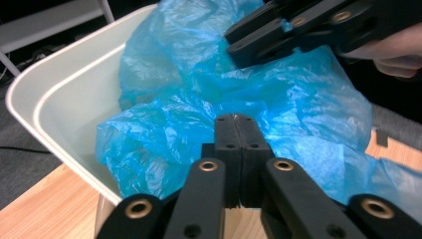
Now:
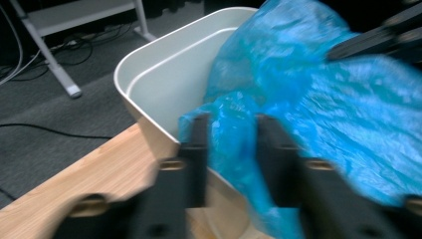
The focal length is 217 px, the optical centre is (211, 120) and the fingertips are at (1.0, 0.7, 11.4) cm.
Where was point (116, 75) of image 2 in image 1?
[10, 97]
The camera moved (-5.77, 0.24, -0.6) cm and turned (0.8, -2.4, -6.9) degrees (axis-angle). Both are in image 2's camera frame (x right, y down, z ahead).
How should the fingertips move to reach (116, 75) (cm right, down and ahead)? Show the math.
In image 1: (10, 97)
Lens distortion: small
With the camera's turn undone = (10, 97) rotated by (-0.8, 2.4, 6.9) degrees = (30, 78)
Parallax in x = 30 - 116 = -86 px
Pixels from centre = 30 - 211 = -181 px
Depth = (focal length × move right - pixels from centre × move ahead) / parallax = (217 × (-5.77) - (-181) × (-0.6)) / (-86) = (-1252.09 - 108.6) / (-86) = -1360.69 / (-86) = 15.8 cm
Right of the camera = (x - centre x) × depth / focal length = (116 - 211) × 15.8 / 217 = -6.9 cm
Down from the camera = (y - centre y) × depth / focal length = (75 - 120) × 15.8 / 217 = -3.3 cm
From the fingertips = (right, down, depth) - fingertips = (-6.9, -3.3, 15.8) - (1.0, 0.7, 11.4) = (-7.9, -4.0, 4.4) cm
Is that point where the fingertips would close? no
